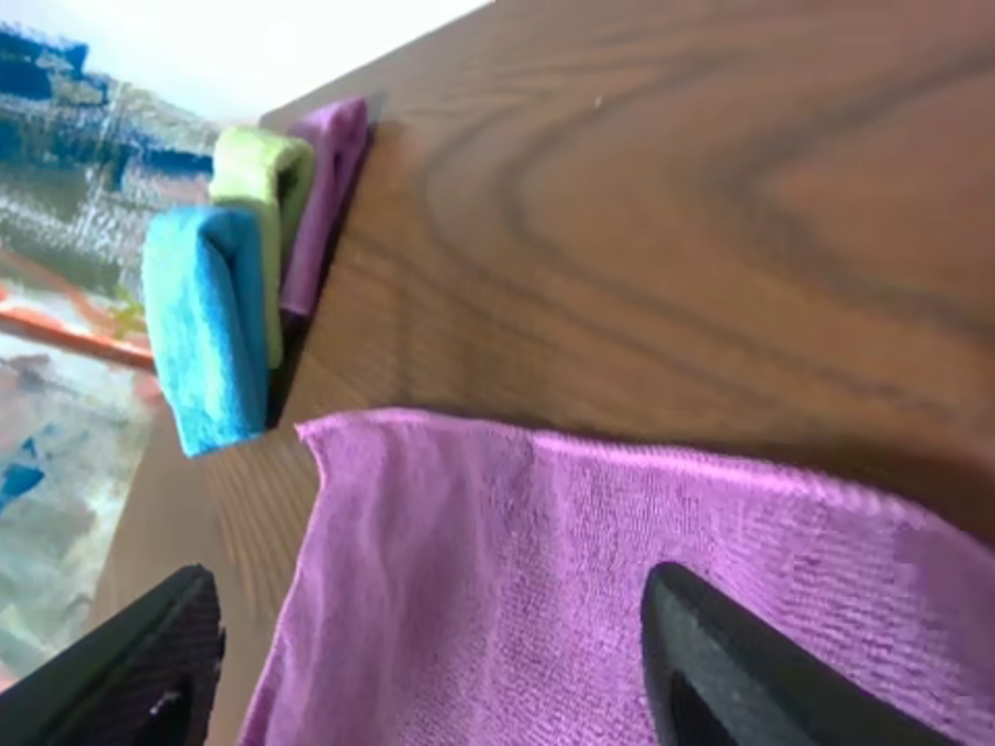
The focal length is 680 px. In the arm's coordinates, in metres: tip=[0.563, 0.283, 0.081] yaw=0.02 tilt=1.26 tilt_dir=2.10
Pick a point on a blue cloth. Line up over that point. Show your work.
Blue cloth: pixel (206, 322)
Going straight down, the gripper lands at: (769, 666)
Error right in the image ≈ -0.276 m
Error up in the image ≈ 0.224 m
Image right, in the arm's axes = (cos(yaw), sin(yaw)) = (cos(0.02), sin(0.02)) = (1.000, 0.020)
Image up, in the arm's axes = (-sin(yaw), cos(yaw)) = (-0.020, 1.000)
Move = error right * image right + error up * image up = -0.276 * (1.000, 0.020) + 0.224 * (-0.020, 1.000) = (-0.280, 0.218) m
New position = tip + move = (0.563, 0.283) + (-0.280, 0.218) = (0.283, 0.501) m
Length of the move = sqrt((-0.280)^2 + 0.218^2) = 0.355 m
Lined up before the move (within 0.02 m)? 0.355 >= 0.02, so no
